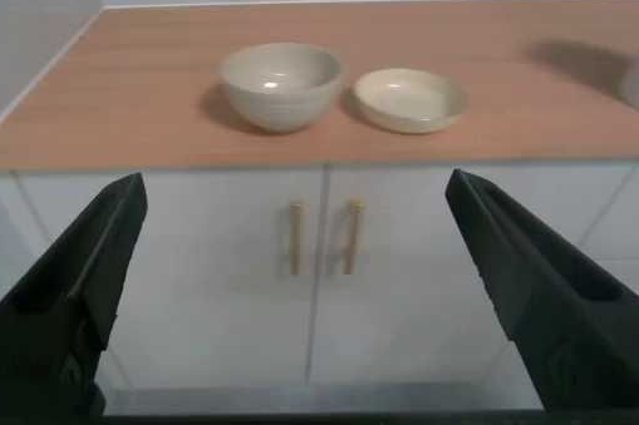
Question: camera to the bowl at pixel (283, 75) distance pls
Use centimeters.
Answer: 52.8 cm.

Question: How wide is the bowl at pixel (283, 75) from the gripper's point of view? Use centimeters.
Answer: 12.1 cm.

